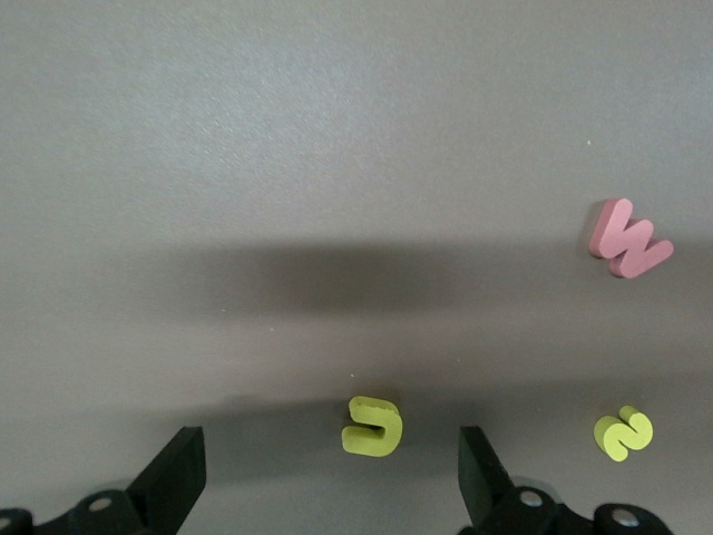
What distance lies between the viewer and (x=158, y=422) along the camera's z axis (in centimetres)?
18.2

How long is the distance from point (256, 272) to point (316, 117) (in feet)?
0.21

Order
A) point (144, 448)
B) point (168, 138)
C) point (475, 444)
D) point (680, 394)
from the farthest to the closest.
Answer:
point (680, 394) > point (144, 448) > point (168, 138) > point (475, 444)

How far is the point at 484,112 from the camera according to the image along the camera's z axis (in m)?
0.17

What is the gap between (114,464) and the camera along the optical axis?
184 millimetres

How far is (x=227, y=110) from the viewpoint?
0.529ft

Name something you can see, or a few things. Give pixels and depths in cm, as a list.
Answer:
- yellow-green u-or-n letter (371, 427): 19.1 cm

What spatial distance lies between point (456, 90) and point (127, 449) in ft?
0.66

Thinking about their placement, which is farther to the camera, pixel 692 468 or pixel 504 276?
pixel 692 468

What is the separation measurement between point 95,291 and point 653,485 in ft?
0.90

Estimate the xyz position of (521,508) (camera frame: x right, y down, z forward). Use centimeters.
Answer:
(3.8, 5.5, 10.0)

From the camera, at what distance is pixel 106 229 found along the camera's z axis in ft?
0.54

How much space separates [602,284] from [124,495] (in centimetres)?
19.3

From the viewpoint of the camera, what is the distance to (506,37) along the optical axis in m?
0.17

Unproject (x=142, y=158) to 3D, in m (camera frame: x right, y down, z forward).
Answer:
(-0.082, -0.043, 0.161)

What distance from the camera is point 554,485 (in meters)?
0.21

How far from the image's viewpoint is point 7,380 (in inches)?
6.79

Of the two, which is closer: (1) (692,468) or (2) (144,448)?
(2) (144,448)
